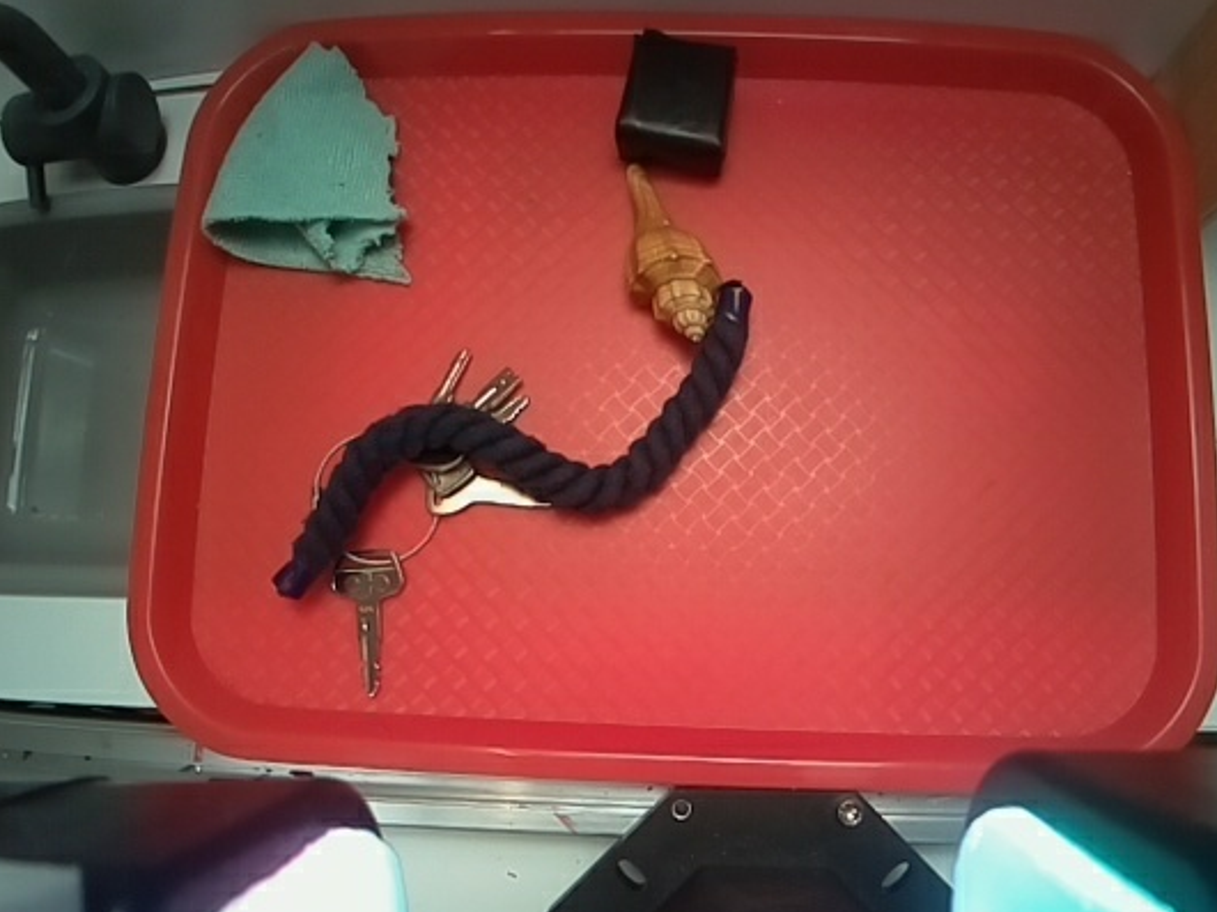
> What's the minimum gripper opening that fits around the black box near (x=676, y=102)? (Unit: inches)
roughly 1.7in
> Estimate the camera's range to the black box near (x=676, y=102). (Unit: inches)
roughly 11.5in
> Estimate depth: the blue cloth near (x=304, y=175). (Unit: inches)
roughly 11.5in
